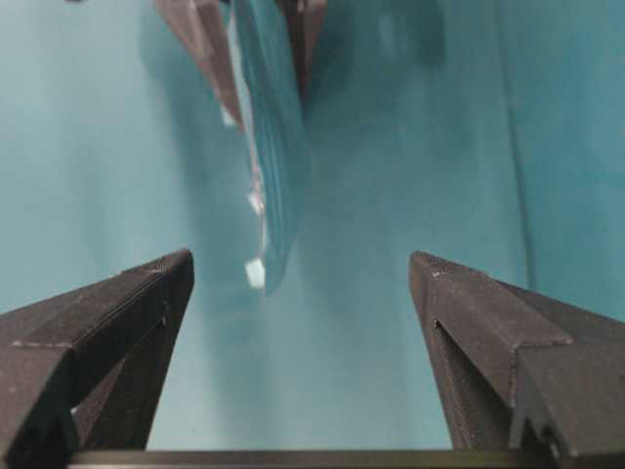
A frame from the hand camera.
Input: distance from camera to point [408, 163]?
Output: 35.9 cm.
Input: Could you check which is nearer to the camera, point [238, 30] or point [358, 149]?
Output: Point [238, 30].
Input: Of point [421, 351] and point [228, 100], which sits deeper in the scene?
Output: Point [421, 351].
